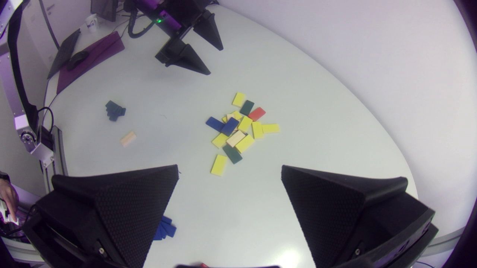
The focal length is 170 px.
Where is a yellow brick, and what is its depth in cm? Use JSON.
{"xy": [221, 159], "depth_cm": 33.3}
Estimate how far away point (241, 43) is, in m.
0.56
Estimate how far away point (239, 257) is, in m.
0.24
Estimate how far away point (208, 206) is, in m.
0.29
